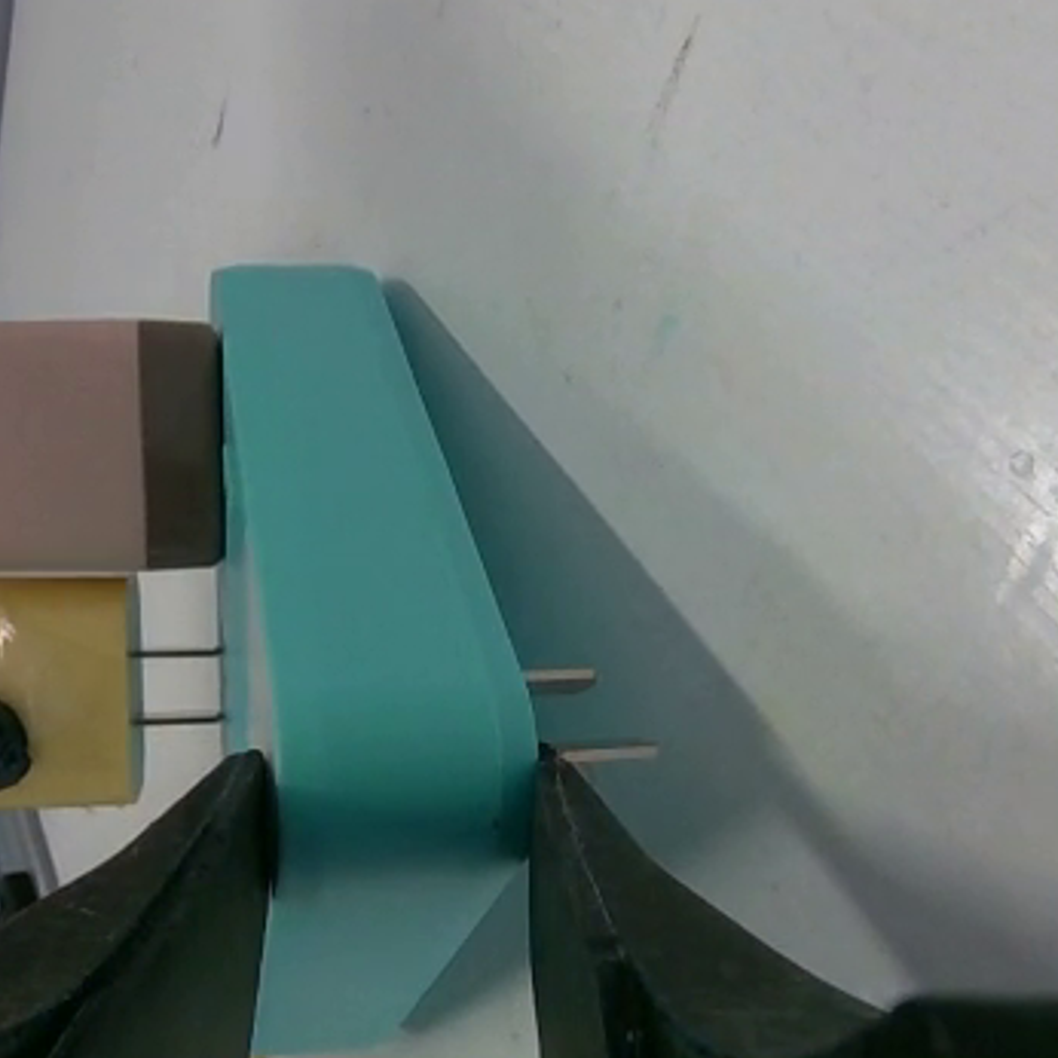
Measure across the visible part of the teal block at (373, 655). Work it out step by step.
Physical span ~ 12.6 cm
Edge pixels: (336, 267), (409, 1013)
Apparent span = sqrt((409 - 336)**2 + (1013 - 267)**2) = 750 px
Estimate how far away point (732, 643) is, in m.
0.157
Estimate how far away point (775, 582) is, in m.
0.150
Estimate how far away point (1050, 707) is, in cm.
12.0
